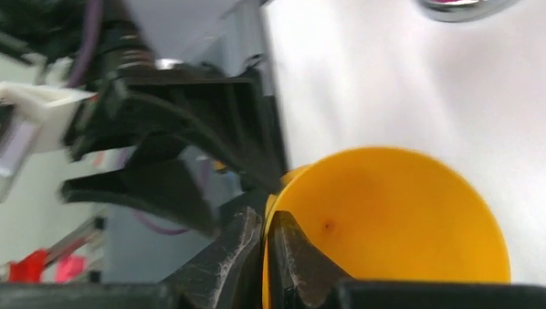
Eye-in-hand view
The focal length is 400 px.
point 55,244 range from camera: 0.953 metres.
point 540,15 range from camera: 0.374 metres.
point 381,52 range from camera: 0.492 metres.
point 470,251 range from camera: 0.140 metres.
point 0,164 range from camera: 0.199 metres.
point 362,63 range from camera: 0.507 metres.
